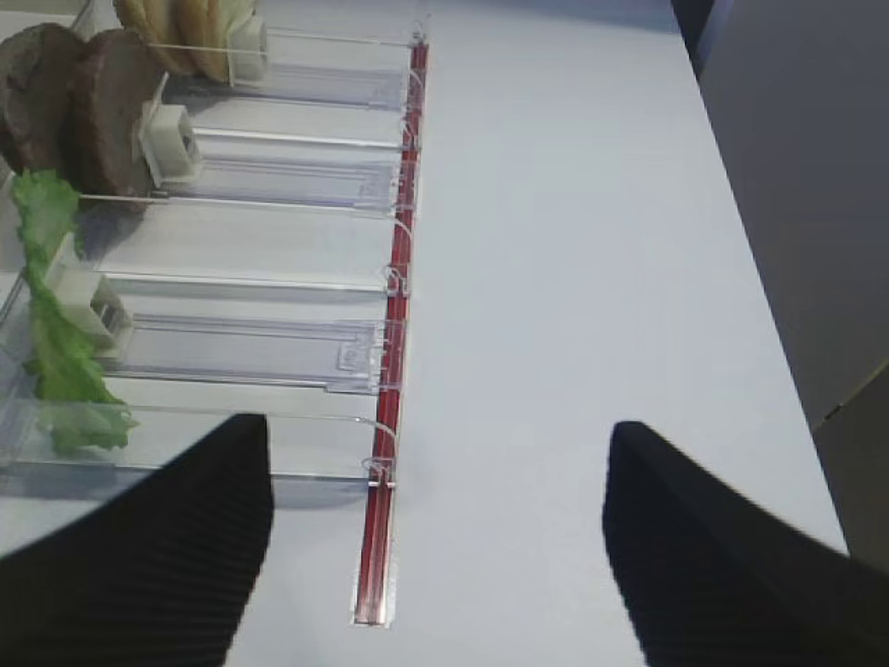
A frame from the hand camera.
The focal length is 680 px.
### left or right of the gripper, the lettuce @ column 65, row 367? Answer in JSON.
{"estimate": "left"}

### The lettuce — how far ahead of the fingertips along the approach axis in centimetres? Answer in JSON.
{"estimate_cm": 14.7}

